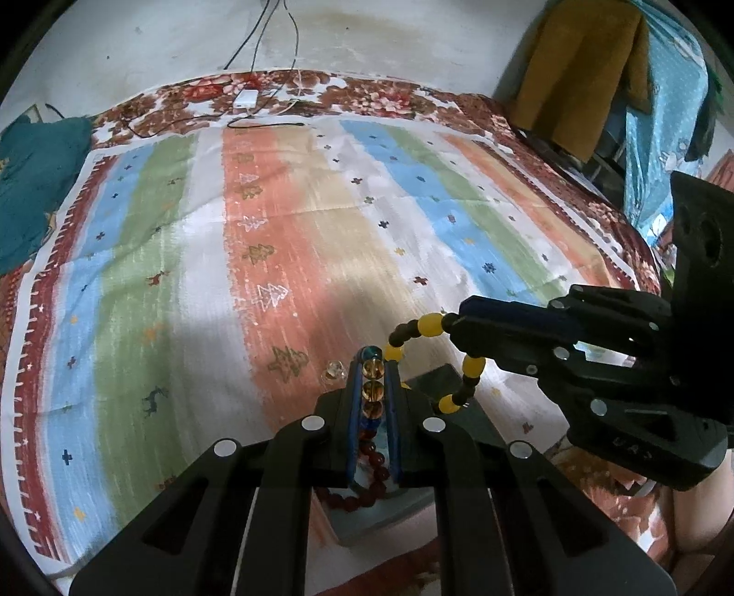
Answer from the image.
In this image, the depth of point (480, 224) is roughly 491 mm.
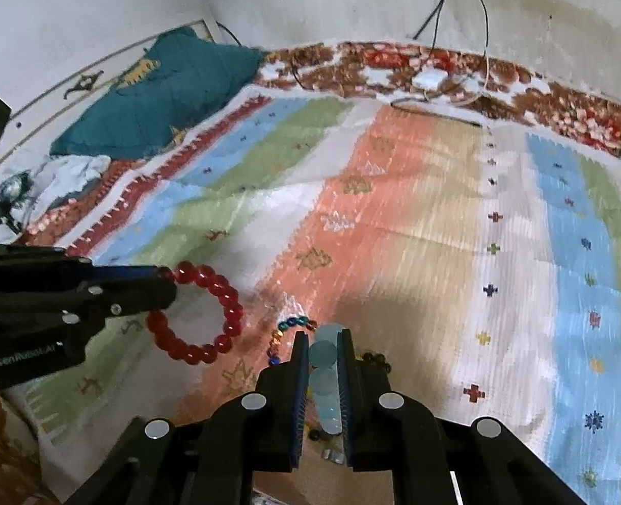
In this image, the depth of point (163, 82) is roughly 684 mm.
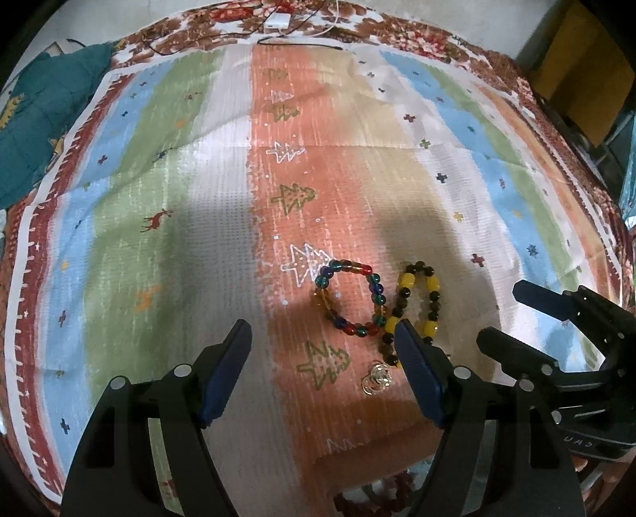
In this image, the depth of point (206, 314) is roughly 171 mm.
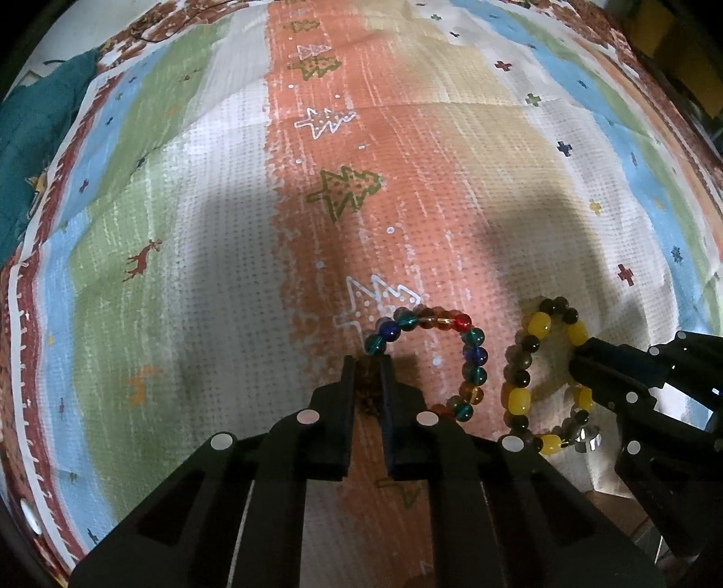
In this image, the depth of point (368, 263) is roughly 134 mm.
